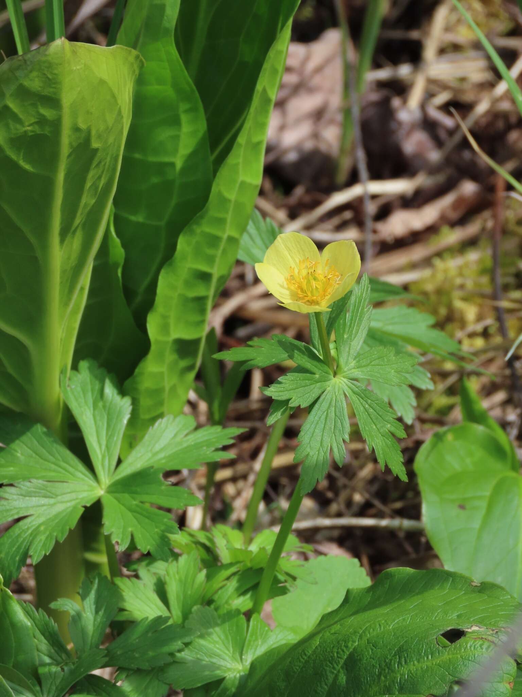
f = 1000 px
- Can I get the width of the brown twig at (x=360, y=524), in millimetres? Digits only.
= 4
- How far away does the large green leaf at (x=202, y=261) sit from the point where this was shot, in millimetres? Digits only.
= 349
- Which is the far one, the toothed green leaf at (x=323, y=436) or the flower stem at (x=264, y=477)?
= flower stem
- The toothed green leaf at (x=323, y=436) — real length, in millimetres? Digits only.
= 34
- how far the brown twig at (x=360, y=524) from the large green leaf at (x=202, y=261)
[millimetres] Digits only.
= 156
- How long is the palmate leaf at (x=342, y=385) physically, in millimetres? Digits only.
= 65
